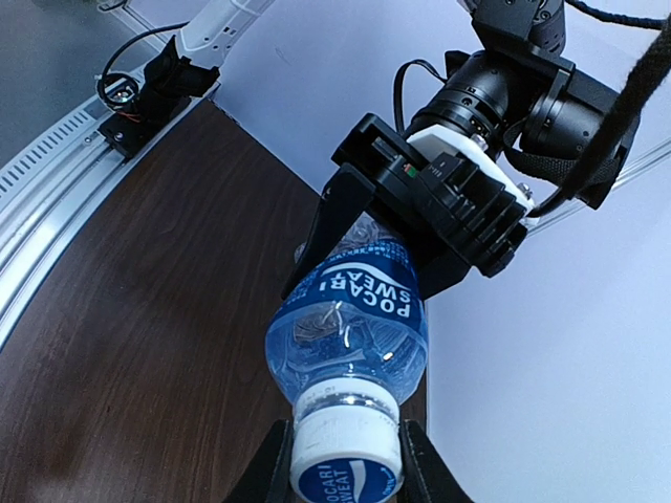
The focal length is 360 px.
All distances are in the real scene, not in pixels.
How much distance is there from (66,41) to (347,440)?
0.67 m

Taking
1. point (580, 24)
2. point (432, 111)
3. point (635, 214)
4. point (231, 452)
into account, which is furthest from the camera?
point (635, 214)

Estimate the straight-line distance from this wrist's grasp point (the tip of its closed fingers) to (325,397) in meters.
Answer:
0.02

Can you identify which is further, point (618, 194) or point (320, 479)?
point (618, 194)

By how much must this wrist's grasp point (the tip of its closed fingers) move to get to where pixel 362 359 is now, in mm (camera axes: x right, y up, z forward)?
(5, 20, 15)

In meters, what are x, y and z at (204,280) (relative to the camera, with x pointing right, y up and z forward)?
(-0.180, -0.041, 0.449)

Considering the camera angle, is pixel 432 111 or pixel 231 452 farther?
pixel 231 452

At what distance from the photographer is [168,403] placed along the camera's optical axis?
0.34m

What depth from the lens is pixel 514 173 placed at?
2.344 feet

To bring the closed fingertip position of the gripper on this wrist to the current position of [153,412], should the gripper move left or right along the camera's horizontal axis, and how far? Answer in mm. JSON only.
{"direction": "left", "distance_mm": 202}

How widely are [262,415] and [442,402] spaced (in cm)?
44.5

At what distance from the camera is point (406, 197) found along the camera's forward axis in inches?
6.62

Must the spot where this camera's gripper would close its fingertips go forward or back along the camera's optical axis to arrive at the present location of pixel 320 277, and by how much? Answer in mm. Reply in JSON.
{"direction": "forward", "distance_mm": 40}

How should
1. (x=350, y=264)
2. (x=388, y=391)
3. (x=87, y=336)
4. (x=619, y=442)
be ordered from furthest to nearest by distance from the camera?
(x=619, y=442), (x=87, y=336), (x=350, y=264), (x=388, y=391)

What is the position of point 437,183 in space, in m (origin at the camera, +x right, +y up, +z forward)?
(0.030, 0.020, 0.106)

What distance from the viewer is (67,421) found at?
243mm

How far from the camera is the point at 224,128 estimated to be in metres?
0.62

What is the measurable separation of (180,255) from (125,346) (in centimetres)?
14.7

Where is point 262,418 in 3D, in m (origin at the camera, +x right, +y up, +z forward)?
(-0.101, -0.218, 0.416)

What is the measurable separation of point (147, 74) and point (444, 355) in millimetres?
801

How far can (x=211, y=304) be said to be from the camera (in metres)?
0.44

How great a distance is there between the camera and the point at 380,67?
592 mm

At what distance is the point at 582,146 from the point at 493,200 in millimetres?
109

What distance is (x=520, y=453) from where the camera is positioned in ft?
1.68

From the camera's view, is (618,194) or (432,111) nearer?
(432,111)

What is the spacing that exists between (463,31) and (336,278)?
0.60m

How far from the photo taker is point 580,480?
1.325ft
